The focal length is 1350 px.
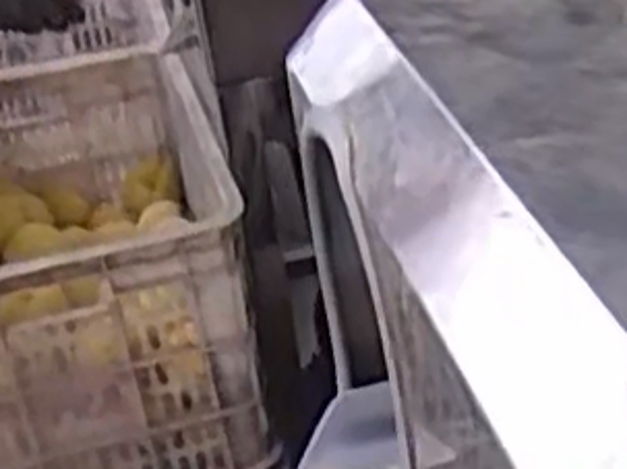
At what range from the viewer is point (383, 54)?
2.011ft

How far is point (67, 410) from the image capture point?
4.005 ft

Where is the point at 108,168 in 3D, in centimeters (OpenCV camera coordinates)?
(-24.0, -7.7, 161.9)

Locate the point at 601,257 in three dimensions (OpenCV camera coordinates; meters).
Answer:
(0.088, 0.007, 0.409)

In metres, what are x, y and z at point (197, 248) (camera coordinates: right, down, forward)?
(-0.099, 0.013, 1.166)

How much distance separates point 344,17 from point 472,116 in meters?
0.148

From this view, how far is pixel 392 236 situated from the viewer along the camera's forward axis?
518 mm

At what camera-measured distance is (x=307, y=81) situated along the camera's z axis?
0.674m

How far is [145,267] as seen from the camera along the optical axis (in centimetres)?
115.5

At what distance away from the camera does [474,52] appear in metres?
0.587

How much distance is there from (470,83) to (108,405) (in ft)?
2.440

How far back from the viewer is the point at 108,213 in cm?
152.7

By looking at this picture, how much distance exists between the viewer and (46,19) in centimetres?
127.1

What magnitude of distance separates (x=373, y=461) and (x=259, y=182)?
0.653 m

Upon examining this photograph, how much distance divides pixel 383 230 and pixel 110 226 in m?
1.002

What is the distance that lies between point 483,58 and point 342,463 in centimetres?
23.9

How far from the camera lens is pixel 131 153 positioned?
1.607 meters
